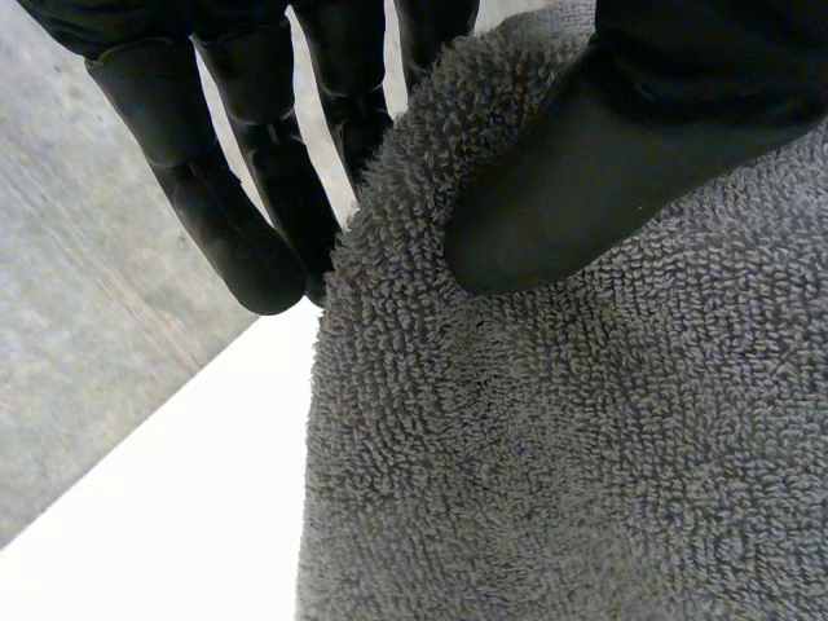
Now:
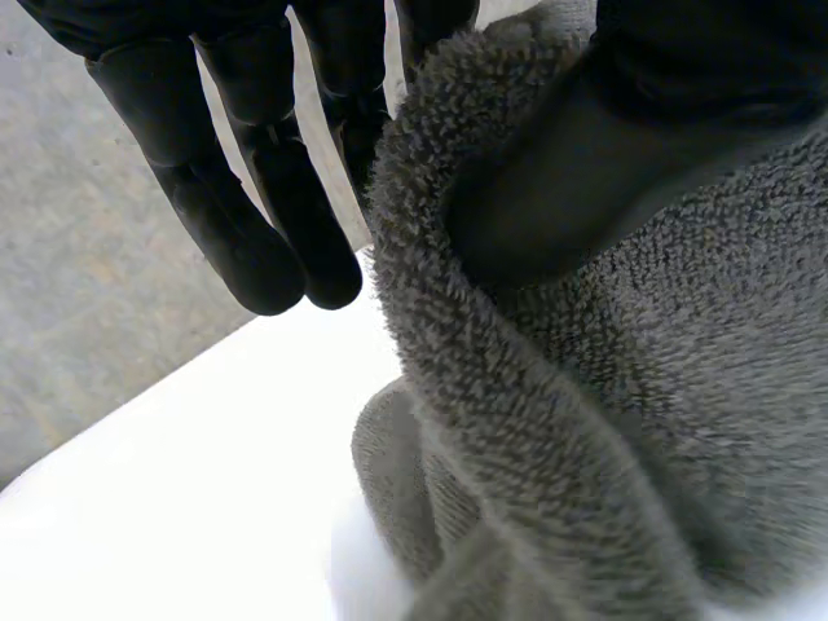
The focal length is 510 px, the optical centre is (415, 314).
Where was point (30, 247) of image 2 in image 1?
out of view
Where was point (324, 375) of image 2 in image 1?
[138, 564]
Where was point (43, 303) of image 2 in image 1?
out of view
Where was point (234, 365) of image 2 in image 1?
[37, 565]
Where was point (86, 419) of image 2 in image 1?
out of view
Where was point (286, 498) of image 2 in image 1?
out of view
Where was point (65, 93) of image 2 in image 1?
out of view
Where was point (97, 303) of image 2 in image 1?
out of view
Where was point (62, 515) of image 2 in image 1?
out of view
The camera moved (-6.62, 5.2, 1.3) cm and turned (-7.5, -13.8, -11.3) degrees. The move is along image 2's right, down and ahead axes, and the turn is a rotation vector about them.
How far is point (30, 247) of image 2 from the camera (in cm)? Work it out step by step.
Match in image 1: out of view, so can't triangulate
Estimated depth ≈ 56.2 cm
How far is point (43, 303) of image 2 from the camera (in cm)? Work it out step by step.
Match in image 1: out of view, so can't triangulate
Estimated depth ≈ 57.9 cm
